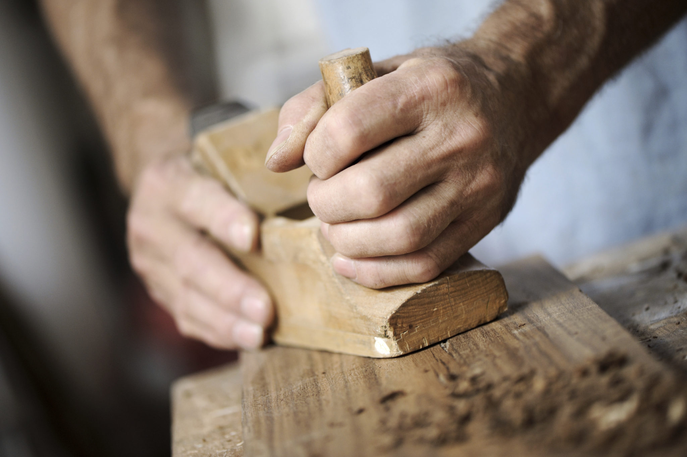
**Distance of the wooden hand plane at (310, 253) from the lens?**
0.366 meters

